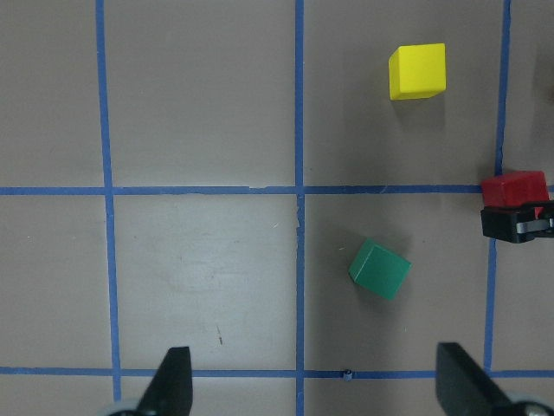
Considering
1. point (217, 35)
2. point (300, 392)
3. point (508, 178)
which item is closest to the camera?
point (508, 178)

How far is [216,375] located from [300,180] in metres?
0.276

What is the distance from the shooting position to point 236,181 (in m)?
0.497

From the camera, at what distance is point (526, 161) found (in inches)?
19.17

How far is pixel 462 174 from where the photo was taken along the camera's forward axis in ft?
1.607

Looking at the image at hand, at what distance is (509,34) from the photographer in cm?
47.2

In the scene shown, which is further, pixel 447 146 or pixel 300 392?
pixel 300 392

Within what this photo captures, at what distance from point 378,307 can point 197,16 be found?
419 millimetres

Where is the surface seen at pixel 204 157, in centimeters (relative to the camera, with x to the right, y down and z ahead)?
(-9.2, -6.5, 49.5)

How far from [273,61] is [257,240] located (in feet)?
0.715

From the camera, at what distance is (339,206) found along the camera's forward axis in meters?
0.497

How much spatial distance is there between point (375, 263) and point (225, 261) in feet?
0.605

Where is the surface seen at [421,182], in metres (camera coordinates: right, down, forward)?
(0.174, -0.033, 0.492)

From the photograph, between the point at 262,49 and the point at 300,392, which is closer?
the point at 262,49

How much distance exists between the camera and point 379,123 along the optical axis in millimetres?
486

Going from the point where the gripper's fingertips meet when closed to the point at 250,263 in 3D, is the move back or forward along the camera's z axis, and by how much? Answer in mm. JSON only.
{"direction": "forward", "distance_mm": 347}

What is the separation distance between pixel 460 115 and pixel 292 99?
0.204 m

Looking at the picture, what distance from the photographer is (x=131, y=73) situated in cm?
48.7

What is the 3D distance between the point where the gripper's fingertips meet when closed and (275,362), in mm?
386

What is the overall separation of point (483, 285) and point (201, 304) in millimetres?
357

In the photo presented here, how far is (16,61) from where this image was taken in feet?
1.603

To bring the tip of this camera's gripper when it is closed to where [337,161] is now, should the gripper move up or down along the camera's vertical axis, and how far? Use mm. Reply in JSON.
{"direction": "up", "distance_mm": 116}

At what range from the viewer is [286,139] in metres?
0.491

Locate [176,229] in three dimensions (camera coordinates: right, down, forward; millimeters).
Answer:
(-130, 25, 505)

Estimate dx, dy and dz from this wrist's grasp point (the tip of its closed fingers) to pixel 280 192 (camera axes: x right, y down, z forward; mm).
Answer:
(-10, -78, 337)

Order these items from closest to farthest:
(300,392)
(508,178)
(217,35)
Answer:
(508,178) → (217,35) → (300,392)
